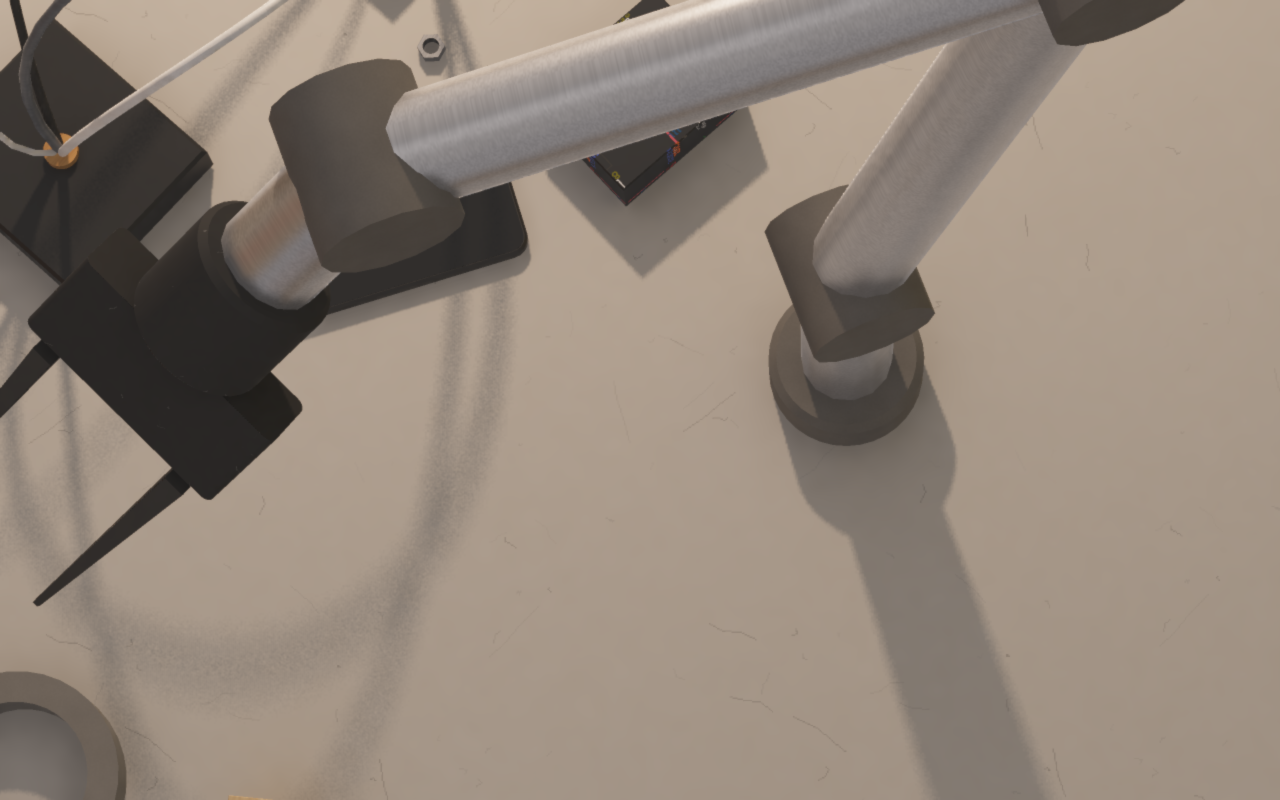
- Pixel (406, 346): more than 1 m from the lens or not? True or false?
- True.
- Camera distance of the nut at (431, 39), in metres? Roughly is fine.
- 2.0 m.
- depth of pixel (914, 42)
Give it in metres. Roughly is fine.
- 1.5 m.
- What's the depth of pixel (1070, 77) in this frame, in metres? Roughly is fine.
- 2.0 m.
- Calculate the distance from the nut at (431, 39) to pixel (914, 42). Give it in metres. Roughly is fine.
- 0.6 m.
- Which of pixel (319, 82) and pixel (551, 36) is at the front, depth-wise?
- Pixel (319, 82).
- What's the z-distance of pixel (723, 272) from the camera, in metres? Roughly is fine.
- 2.0 m.
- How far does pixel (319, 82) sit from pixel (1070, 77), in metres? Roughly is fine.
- 0.6 m.
